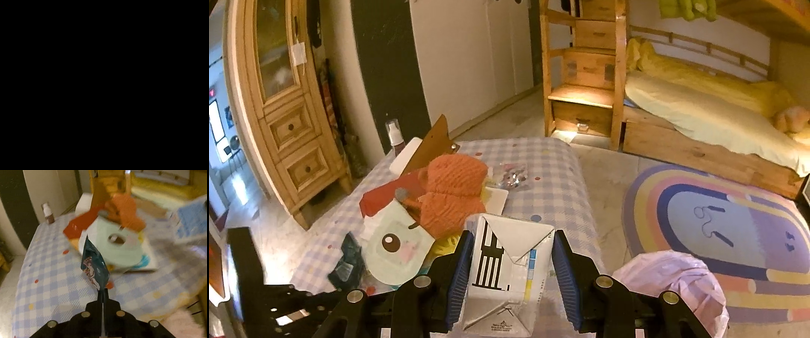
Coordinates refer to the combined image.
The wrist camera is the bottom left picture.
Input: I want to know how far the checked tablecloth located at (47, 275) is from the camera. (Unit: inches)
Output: 7.2 in
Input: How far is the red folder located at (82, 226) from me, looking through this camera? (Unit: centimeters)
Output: 18.3 cm
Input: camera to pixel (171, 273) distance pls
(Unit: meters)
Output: 0.161 m
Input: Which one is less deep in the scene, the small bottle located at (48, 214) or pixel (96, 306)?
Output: pixel (96, 306)
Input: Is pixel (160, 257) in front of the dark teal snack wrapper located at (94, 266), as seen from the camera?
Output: no
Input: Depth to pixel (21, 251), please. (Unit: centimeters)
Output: 95.0 cm
